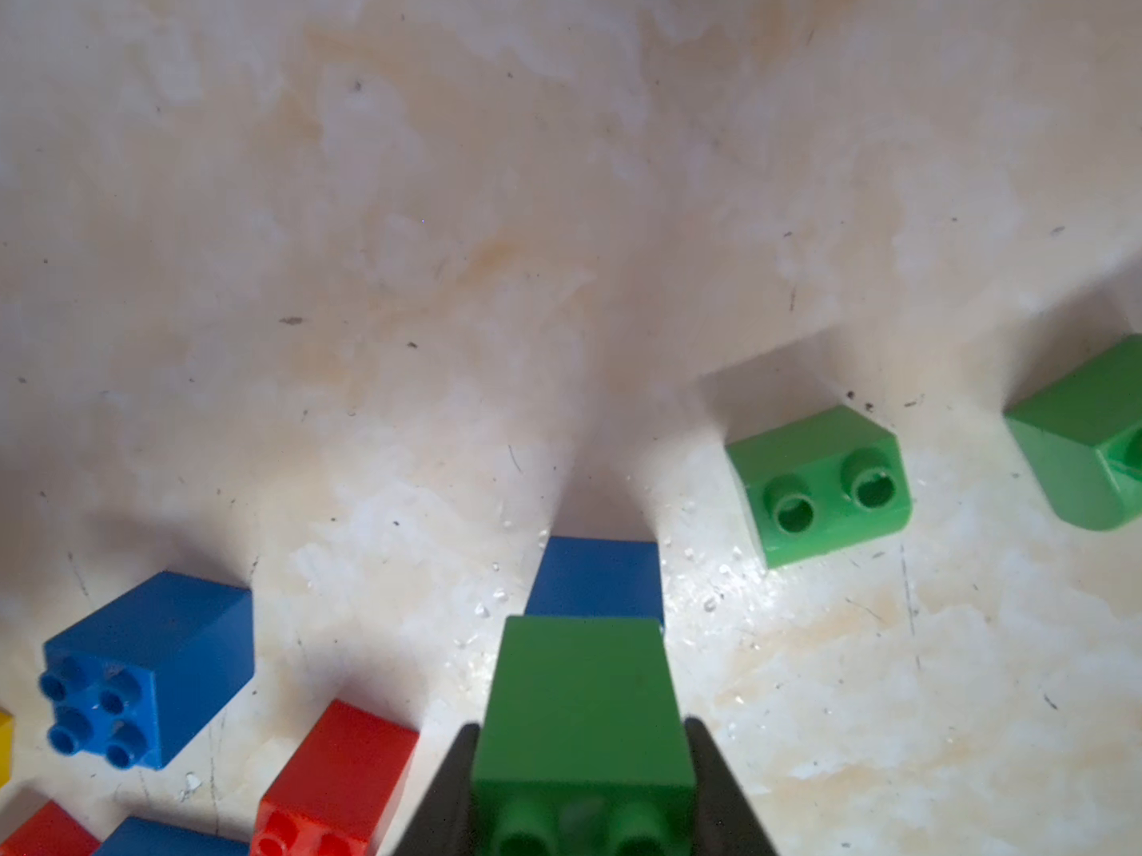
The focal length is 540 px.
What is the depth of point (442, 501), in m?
0.158
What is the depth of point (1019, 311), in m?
0.127
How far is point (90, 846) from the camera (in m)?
0.213
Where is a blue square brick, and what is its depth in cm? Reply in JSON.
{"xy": [598, 578], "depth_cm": 13.8}
